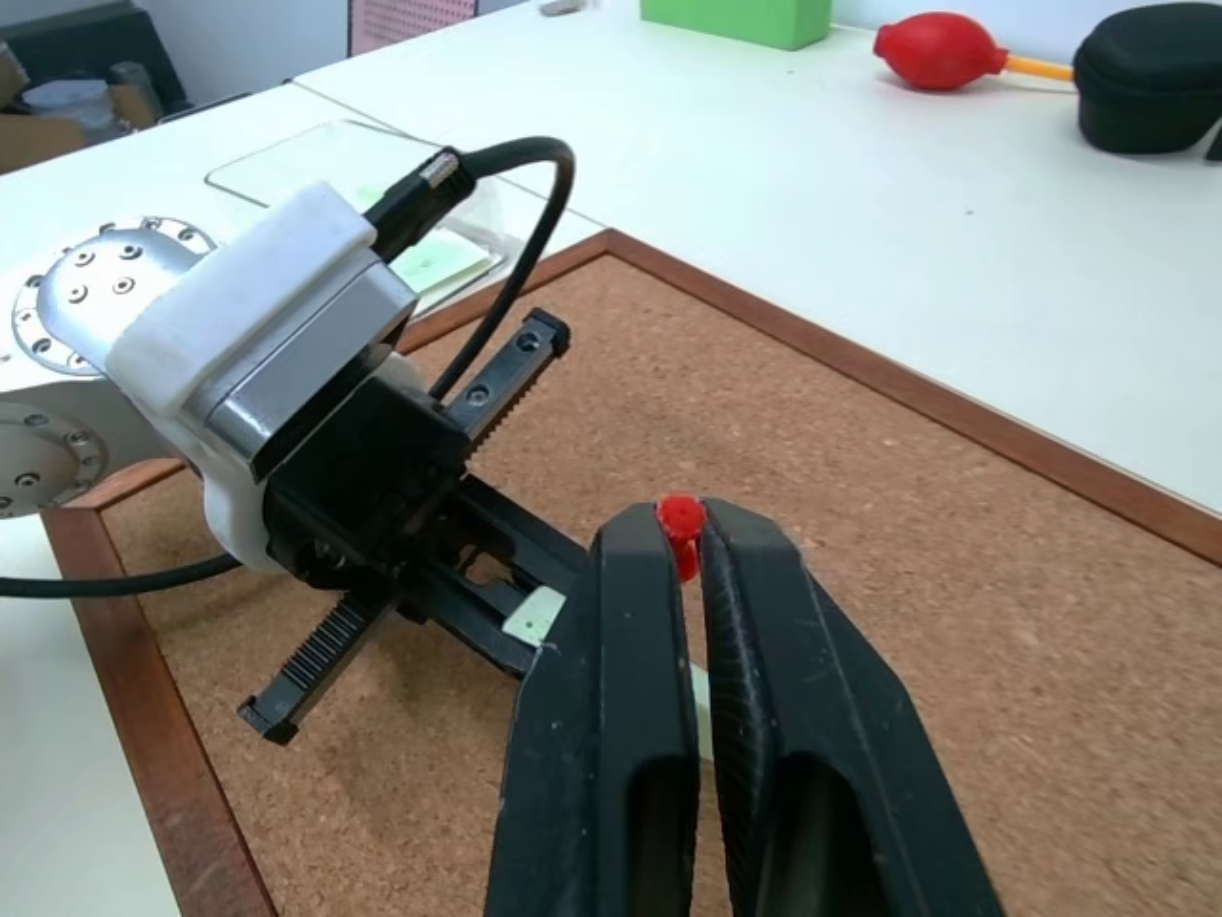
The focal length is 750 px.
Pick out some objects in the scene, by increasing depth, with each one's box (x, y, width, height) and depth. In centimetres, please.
1. brown cork board: [103, 256, 1119, 661], 20.6 cm
2. black zipper case: [1073, 2, 149, 153], 40.3 cm

